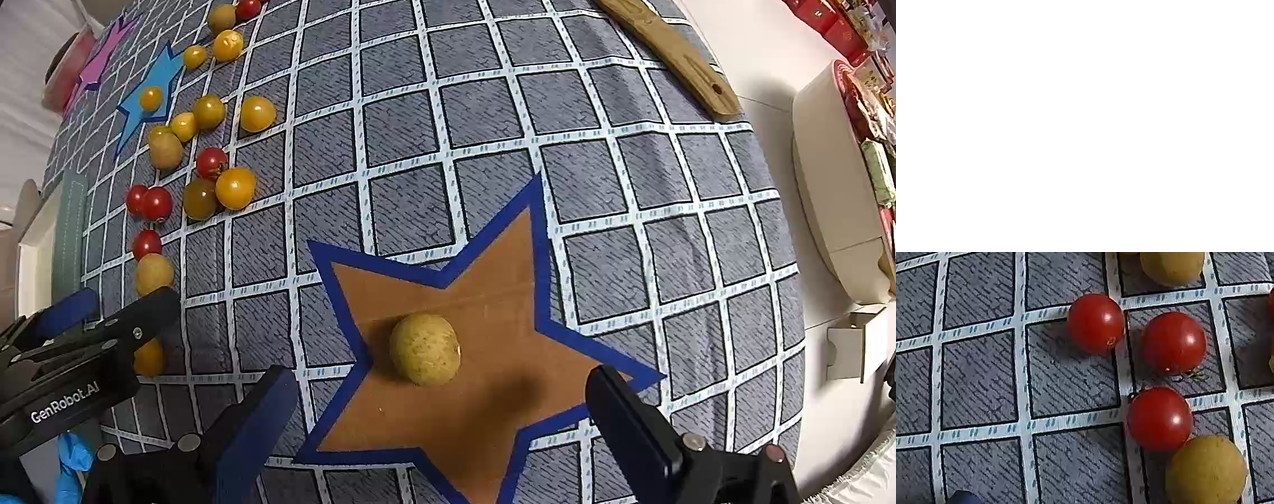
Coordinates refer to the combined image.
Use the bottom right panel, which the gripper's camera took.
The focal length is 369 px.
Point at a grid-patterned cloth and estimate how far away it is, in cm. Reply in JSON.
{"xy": [988, 398], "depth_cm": 13.1}
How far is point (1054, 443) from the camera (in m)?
0.13
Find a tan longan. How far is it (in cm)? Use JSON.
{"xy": [1205, 477], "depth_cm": 10.9}
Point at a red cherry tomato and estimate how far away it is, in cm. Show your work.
Pixel: (1159, 417)
Endpoints: (1138, 393), (1181, 447)
Apparent size = √((1181 - 1138)² + (447 - 393)²) = 69 px
Real size ≈ 2.2 cm
Distance from the camera = focal length · real size / apparent size = 369 · 2.2 / 69 = 11.8 cm
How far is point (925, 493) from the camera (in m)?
0.12
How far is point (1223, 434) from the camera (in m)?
0.12
